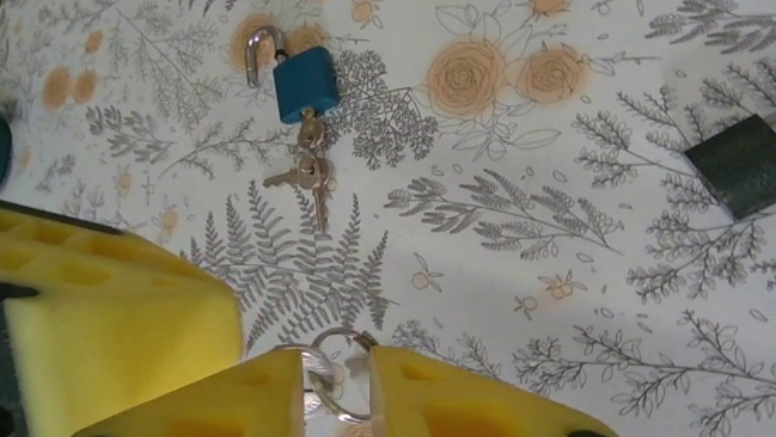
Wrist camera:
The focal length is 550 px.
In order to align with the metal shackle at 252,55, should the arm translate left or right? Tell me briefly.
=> For alignment with the metal shackle at 252,55, the direction of travel is left.
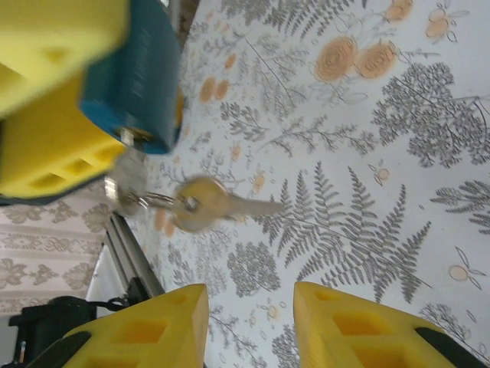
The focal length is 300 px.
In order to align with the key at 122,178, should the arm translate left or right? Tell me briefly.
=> For alignment with the key at 122,178, the direction of travel is left.
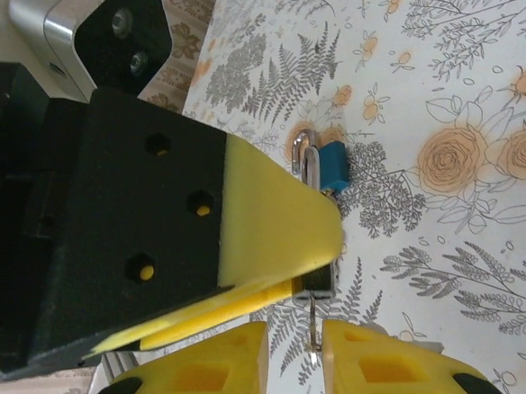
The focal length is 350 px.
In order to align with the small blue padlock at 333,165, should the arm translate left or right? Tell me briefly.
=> For alignment with the small blue padlock at 333,165, the direction of travel is right.
